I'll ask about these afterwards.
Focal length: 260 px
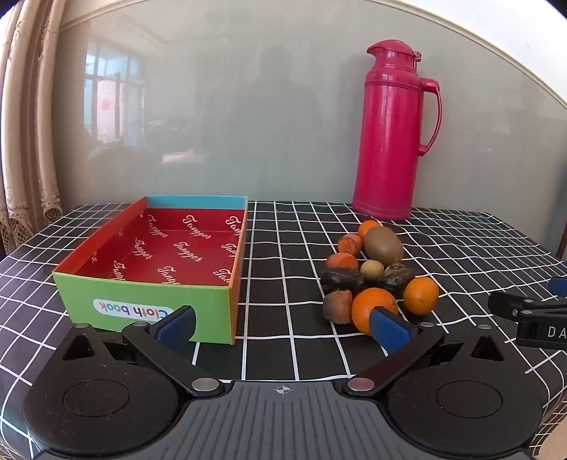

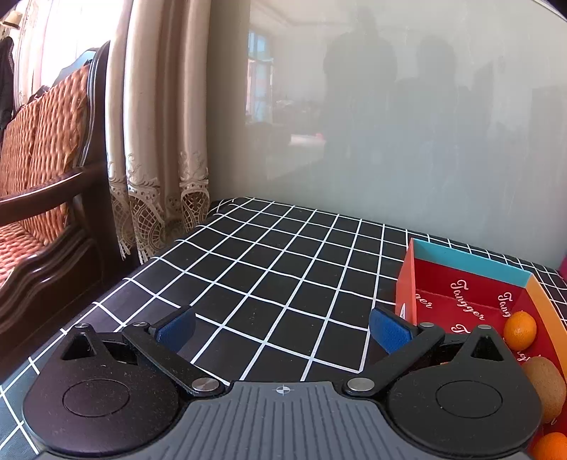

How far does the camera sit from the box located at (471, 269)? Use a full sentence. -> The box located at (471, 269) has a depth from the camera of 23 cm.
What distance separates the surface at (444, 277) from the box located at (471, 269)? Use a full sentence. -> A straight line from the surface at (444, 277) to the box located at (471, 269) would be 3 cm long.
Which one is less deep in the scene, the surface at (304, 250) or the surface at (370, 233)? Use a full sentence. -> Depth-wise, of the surface at (304, 250) and the surface at (370, 233), the nearer is the surface at (304, 250).
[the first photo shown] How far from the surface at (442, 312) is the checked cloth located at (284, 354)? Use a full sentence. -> Going straight from the checked cloth located at (284, 354) to the surface at (442, 312) covers 18 cm.
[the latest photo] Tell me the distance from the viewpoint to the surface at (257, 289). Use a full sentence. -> Seen from the camera, the surface at (257, 289) lies at a depth of 25 cm.
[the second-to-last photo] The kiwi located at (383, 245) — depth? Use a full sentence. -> Judging by eye, the kiwi located at (383, 245) is 31 cm from the camera.
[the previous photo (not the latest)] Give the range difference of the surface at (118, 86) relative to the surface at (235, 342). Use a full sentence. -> Along the optical axis, the surface at (118, 86) is offset behind the surface at (235, 342) by 25 cm.
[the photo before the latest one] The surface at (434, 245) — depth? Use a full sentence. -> Looking through the camera, the surface at (434, 245) is about 40 cm away.
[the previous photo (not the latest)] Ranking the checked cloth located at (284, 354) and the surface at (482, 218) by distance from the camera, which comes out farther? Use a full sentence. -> Of the checked cloth located at (284, 354) and the surface at (482, 218), the more distant from the viewpoint is the surface at (482, 218).
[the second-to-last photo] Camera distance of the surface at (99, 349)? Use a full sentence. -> The distance from the camera to the surface at (99, 349) is 6 cm.
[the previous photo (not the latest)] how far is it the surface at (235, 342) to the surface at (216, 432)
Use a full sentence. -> The distance of the surface at (235, 342) from the surface at (216, 432) is about 17 cm.
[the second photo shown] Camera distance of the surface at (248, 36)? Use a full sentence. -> The camera's distance to the surface at (248, 36) comes out to 39 cm.
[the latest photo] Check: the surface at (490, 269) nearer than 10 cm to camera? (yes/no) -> no
